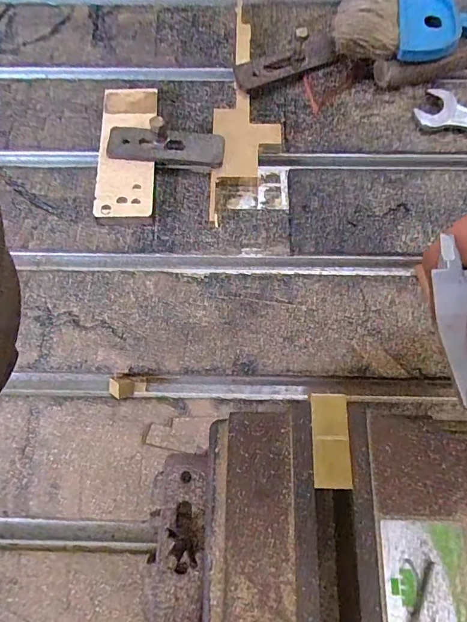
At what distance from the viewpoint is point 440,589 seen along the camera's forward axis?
17.1 centimetres

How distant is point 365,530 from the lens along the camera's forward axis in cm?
17.7

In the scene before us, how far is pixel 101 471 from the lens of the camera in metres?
0.286

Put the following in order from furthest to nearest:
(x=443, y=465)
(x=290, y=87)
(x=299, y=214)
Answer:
(x=290, y=87)
(x=299, y=214)
(x=443, y=465)

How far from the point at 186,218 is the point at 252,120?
0.115 metres

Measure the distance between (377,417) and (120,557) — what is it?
19.4 cm

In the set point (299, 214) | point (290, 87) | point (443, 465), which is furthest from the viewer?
point (290, 87)

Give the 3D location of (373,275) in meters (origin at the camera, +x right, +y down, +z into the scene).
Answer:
(0.112, -0.029, 0.334)

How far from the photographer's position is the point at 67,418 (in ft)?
0.973

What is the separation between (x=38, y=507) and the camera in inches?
11.00

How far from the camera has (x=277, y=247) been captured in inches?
13.50

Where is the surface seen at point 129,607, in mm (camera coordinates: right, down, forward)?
(-65, 185, 259)

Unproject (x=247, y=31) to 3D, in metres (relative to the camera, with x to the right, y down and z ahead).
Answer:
(0.014, -0.271, 0.402)

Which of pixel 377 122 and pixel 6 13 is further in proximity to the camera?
pixel 6 13

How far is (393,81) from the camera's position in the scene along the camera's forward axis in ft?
1.251

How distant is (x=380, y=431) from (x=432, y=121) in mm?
302

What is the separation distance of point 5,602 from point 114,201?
28.9 centimetres

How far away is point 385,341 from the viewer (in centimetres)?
31.2

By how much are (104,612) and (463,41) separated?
0.530 metres

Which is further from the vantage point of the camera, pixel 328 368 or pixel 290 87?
pixel 290 87

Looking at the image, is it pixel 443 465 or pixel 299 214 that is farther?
pixel 299 214

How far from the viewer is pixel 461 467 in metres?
0.187

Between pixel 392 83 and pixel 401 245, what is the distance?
16.3cm
